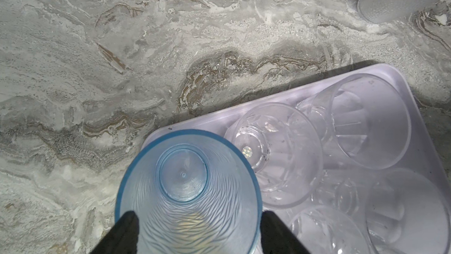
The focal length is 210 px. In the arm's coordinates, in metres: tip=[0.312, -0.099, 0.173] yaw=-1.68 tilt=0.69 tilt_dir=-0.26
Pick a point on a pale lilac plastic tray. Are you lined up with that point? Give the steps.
Pale lilac plastic tray: at (420, 159)
Where the gripper would land if lowered straight down: (194, 204)
Gap right in the image ≈ 0.322 m
Gap up in the image ≈ 0.020 m
Image right, in the arm's axes = (cos(yaw), sin(yaw)) = (cos(-1.68), sin(-1.68)) = (-0.109, -0.994)
Image up, in the arm's axes = (-sin(yaw), cos(yaw)) = (0.994, -0.109)
Move = gap right × image right + gap up × image up = 0.322 × (-0.109, -0.994) + 0.020 × (0.994, -0.109) = (-0.015, -0.322) m
Goal = tip + move = (0.312, -0.099) + (-0.015, -0.322) = (0.297, -0.421) m
Distance to move = √((-0.015)² + (-0.322)²) = 0.322 m
Lined up (within 0.02 m)? 0.322 ≥ 0.02, so no
